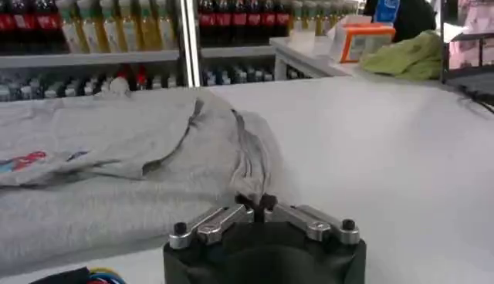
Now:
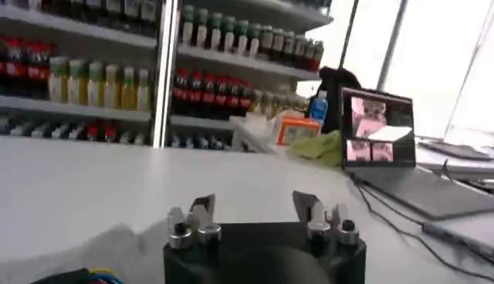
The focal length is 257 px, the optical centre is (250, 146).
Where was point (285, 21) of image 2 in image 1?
out of view
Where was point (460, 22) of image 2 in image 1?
out of view
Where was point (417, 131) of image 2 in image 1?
out of view
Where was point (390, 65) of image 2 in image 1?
out of view
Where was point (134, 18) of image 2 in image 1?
out of view
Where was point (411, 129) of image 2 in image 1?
out of view
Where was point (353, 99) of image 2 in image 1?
out of view
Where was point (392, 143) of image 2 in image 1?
out of view
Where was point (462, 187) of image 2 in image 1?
out of view
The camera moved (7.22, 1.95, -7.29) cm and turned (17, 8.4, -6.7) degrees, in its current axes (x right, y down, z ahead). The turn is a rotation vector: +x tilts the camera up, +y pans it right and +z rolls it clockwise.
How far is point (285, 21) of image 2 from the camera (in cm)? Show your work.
Match in image 1: out of view, so can't triangulate
Estimated depth ≈ 165.4 cm
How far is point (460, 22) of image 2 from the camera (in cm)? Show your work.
Match in image 1: out of view, so can't triangulate
Estimated depth ≈ 261.4 cm
